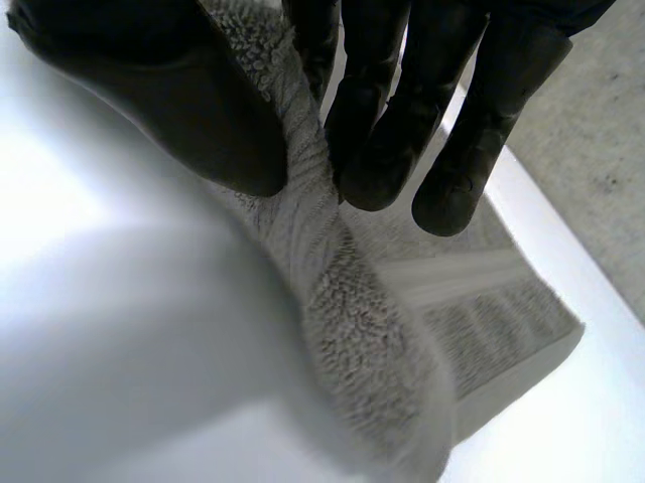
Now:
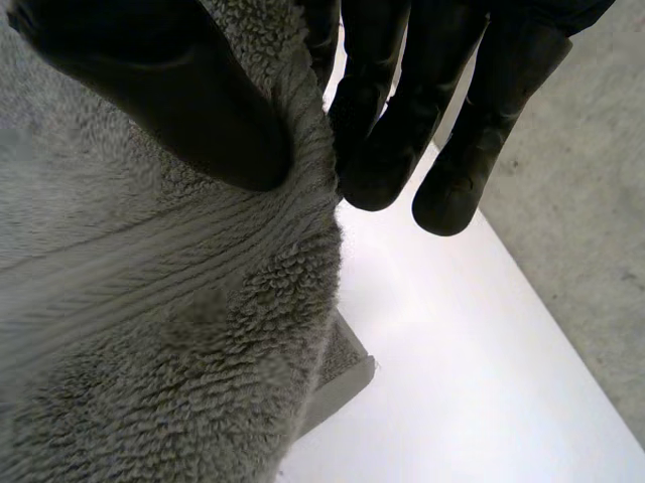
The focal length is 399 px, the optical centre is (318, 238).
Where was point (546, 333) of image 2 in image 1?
out of view
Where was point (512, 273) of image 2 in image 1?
[610, 299]
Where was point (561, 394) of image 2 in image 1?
out of view
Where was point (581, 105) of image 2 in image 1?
out of view
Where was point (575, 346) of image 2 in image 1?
out of view
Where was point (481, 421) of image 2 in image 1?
out of view
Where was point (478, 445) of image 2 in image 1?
out of view
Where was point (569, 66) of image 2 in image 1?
out of view
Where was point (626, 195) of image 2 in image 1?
out of view
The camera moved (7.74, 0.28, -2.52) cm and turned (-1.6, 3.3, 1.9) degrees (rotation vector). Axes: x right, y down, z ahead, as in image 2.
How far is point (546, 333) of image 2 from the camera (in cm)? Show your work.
Match in image 1: out of view, so can't triangulate
Estimated depth: about 51.8 cm
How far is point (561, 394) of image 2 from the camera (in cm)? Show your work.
Match in image 1: out of view, so can't triangulate
Estimated depth: about 45.0 cm
